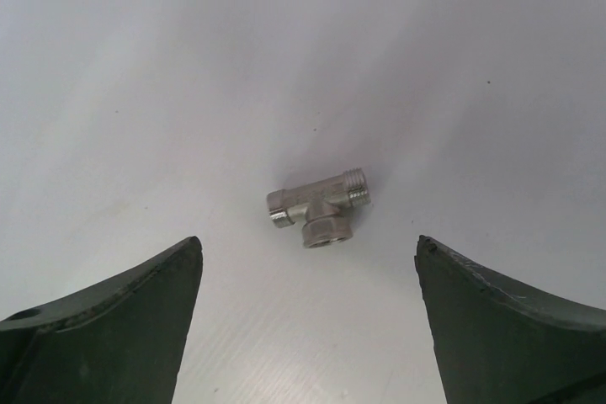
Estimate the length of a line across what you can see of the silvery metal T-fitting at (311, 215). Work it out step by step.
True size ≈ 5.3 cm
Endpoints: (276, 225), (370, 199)
Size in the image = √((370 − 276)² + (225 − 199)²) = 98 px
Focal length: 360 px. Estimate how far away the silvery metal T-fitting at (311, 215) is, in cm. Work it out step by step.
Distance = focal length × true size ÷ size in the image = 360 × 5.3 ÷ 98 = 19.5 cm
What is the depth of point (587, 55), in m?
0.176
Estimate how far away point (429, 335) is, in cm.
18.1
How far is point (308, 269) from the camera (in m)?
0.197
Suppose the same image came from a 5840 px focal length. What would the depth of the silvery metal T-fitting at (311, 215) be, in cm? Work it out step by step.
Distance = focal length × true size ÷ size in the image = 5840 × 5.3 ÷ 98 = 315.8 cm
